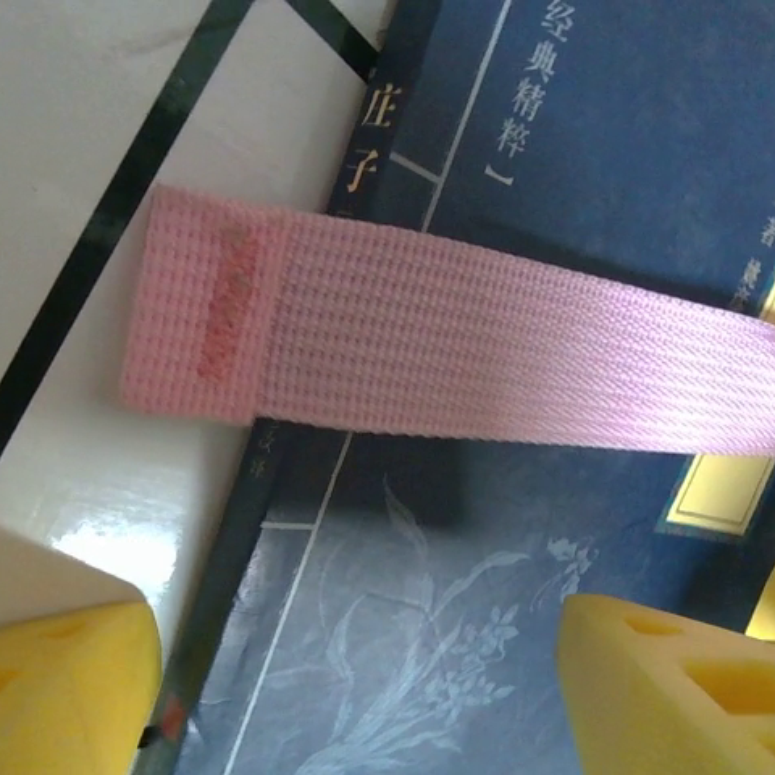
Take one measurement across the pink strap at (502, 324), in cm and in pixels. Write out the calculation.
True span ≈ 2.5 cm
Edge pixels: (486, 438), (512, 257)
Span in the image = √((512 − 486)² + (438 − 257)²) = 183 px
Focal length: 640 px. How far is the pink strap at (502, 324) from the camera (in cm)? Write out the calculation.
Depth = focal length × true span / span in the image = 640 × 2.5 / 183 = 8.7 cm
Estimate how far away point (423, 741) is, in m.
0.111
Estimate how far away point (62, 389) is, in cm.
7.1
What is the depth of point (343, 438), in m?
0.083
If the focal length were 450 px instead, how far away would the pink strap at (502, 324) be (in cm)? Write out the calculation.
Depth = focal length × true span / span in the image = 450 × 2.5 / 183 = 6.1 cm
